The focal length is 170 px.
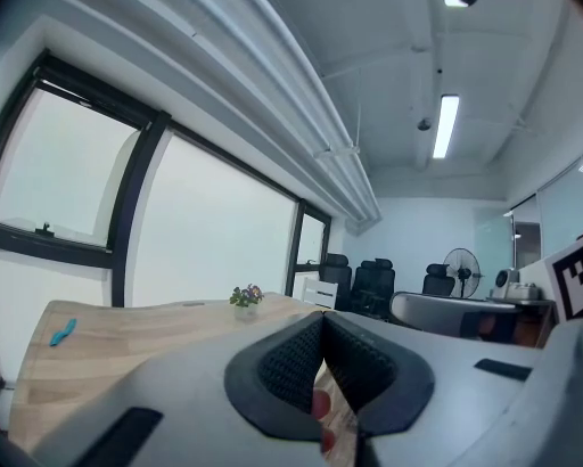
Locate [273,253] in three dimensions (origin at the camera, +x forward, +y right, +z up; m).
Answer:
(1.944, -0.201, -0.225)

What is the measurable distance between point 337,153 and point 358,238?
8.531 feet

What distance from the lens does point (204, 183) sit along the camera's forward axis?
49.14 inches

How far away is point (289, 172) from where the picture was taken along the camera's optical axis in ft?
5.007

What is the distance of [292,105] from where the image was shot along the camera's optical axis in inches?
37.45

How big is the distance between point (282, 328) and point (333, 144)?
1543mm

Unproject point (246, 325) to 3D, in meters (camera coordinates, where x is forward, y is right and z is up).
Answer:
(0.742, -0.215, -0.421)

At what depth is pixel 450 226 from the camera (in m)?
2.466

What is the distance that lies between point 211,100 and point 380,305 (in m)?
2.769

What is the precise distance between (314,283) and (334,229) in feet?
4.450

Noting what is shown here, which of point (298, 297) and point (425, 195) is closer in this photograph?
point (298, 297)

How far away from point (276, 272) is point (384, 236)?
246.3cm

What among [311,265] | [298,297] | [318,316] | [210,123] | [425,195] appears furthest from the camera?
[425,195]

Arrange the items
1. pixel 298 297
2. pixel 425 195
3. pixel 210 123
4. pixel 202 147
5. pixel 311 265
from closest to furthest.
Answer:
pixel 210 123, pixel 202 147, pixel 298 297, pixel 311 265, pixel 425 195

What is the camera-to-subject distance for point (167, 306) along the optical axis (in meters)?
0.742

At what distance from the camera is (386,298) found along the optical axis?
7.611 feet

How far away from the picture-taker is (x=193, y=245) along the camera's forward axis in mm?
1219

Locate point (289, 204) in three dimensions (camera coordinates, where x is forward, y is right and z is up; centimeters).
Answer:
(211.2, -2.4, 36.0)

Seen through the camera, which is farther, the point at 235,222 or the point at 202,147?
the point at 235,222

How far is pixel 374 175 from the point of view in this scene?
360.0cm

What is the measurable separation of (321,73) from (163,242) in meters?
2.307

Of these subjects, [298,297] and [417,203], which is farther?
[417,203]

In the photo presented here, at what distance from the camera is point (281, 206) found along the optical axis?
6.555 feet
